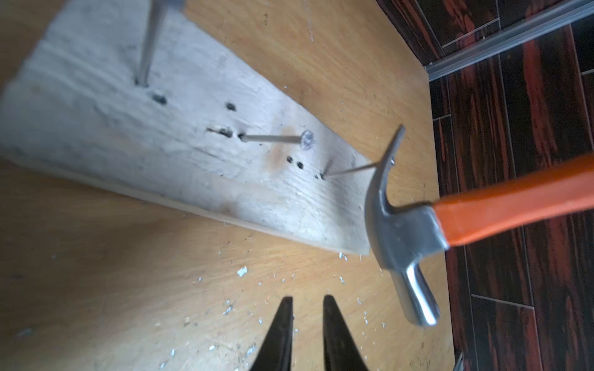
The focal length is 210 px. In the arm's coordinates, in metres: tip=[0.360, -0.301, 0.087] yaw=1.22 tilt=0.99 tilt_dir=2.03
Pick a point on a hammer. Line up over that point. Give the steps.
Hammer: at (413, 231)
Where the gripper would land: (229, 278)
Offset right in the picture ≈ 0.054 m
Offset up in the picture ≈ 0.030 m
Picture right, in the arm's axes = (cos(yaw), sin(yaw)) = (cos(1.22), sin(1.22)) = (0.344, 0.939)
Picture up, in the arm's axes = (-sin(yaw), cos(yaw)) = (-0.939, 0.344)
Move = offset right · picture right + offset up · picture up = 0.054 · (0.344, 0.939) + 0.030 · (-0.939, 0.344) = (-0.010, 0.061) m
Goal = tip + move = (0.360, -0.301) + (-0.010, 0.061) = (0.350, -0.240) m
Length of the move = √((-0.010)² + 0.061²) = 0.062 m
Lined up to begin with (within 0.02 m)? 0.062 ≥ 0.02, so no
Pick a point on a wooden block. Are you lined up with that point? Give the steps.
Wooden block: at (87, 128)
Where the gripper would land: (229, 278)
Offset right in the picture ≈ -0.077 m
Offset up in the picture ≈ 0.069 m
Picture right, in the arm's axes = (cos(yaw), sin(yaw)) = (cos(1.22), sin(1.22)) = (0.344, 0.939)
Picture up, in the arm's axes = (-sin(yaw), cos(yaw)) = (-0.939, 0.344)
Move = offset right · picture right + offset up · picture up = -0.077 · (0.344, 0.939) + 0.069 · (-0.939, 0.344) = (-0.091, -0.049) m
Goal = tip + move = (0.360, -0.301) + (-0.091, -0.049) = (0.269, -0.350) m
Length of the move = √((-0.091)² + (-0.049)²) = 0.103 m
Lined up (within 0.02 m)? 0.103 ≥ 0.02, so no
